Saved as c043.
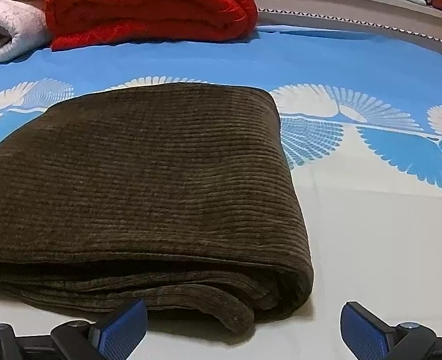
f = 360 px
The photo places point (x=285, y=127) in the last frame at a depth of 20.5 inches.
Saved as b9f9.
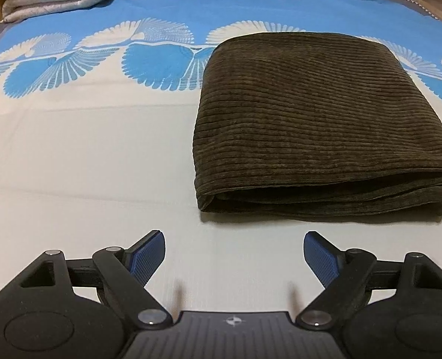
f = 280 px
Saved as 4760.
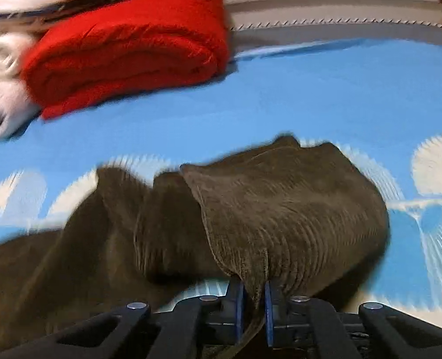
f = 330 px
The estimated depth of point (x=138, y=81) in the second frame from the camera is 16.0 inches.
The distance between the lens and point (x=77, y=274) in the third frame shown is 14.7 inches.
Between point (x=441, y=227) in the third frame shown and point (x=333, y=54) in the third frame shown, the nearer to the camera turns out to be point (x=441, y=227) in the third frame shown.
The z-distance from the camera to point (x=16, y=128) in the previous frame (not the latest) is 14.0 inches.
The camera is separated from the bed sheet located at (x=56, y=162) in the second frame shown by 12.0 inches.
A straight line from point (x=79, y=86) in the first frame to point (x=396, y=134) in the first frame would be 23.3 inches long.
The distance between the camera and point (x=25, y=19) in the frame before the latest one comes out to 29.8 inches.
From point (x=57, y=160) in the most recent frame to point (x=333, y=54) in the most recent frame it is 28.3 inches.
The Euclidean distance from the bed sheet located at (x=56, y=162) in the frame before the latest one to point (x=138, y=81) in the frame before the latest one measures 7.2 inches.
